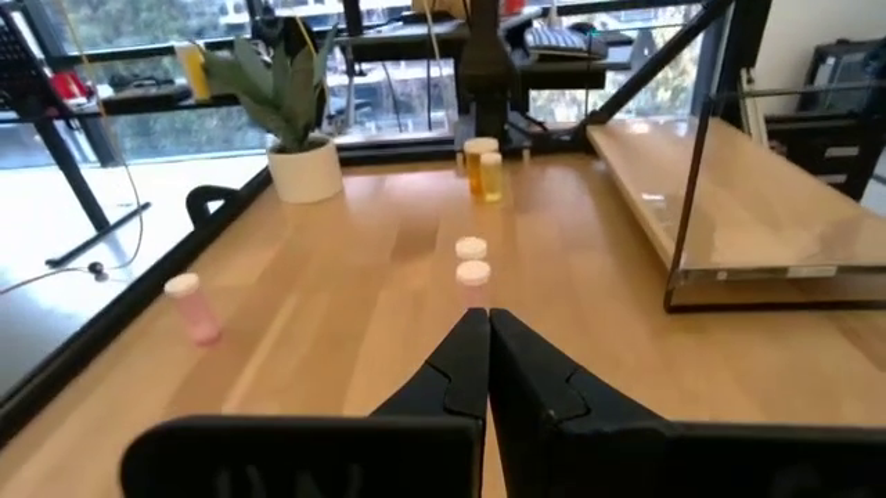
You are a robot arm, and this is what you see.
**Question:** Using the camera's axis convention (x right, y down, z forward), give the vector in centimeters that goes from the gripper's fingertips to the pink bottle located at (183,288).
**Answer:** [-22.6, 0.9, 25.6]

